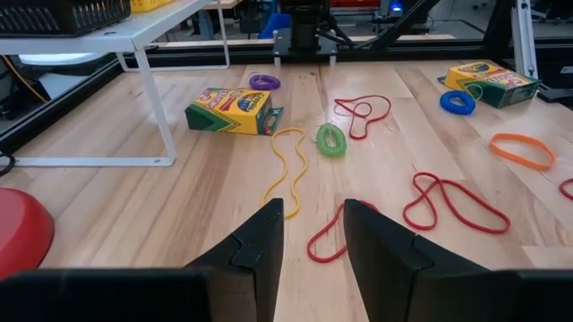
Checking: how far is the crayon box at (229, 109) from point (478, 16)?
That's roughly 167.6 inches.
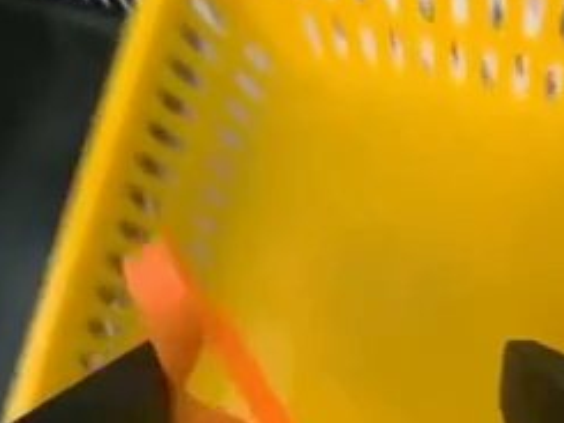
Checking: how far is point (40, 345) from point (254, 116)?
That's roughly 3.1 inches.
